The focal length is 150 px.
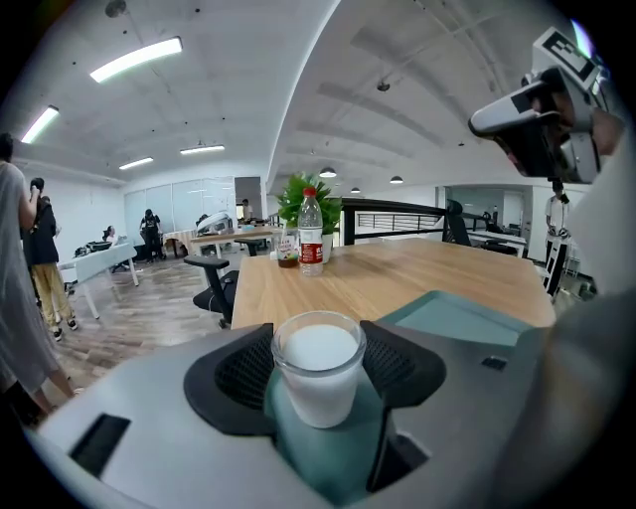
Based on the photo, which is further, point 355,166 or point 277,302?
point 355,166

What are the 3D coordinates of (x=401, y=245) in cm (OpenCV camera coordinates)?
(48.6, -4.1, 79.6)

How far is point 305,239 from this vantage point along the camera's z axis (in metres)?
0.38

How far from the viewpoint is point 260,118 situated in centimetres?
301.0

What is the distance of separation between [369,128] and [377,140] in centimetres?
81.1

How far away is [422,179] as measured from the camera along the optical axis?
192.28 inches

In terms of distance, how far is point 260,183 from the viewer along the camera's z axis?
460.0 centimetres

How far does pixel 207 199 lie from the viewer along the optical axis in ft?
13.16

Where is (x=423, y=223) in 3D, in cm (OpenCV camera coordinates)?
(441.5, -120.7, 541.2)

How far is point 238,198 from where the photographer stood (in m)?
4.46

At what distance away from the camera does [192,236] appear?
3598mm

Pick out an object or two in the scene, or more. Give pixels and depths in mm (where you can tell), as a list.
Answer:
- cup (319, 373)
- red-capped bottle (310, 235): 375 mm

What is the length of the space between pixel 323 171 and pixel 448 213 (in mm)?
3618

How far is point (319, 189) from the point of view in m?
0.43

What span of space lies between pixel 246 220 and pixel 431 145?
663.6cm

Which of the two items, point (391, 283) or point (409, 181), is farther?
point (409, 181)

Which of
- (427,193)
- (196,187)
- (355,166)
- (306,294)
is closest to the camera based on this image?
(306,294)

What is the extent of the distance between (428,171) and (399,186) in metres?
1.41
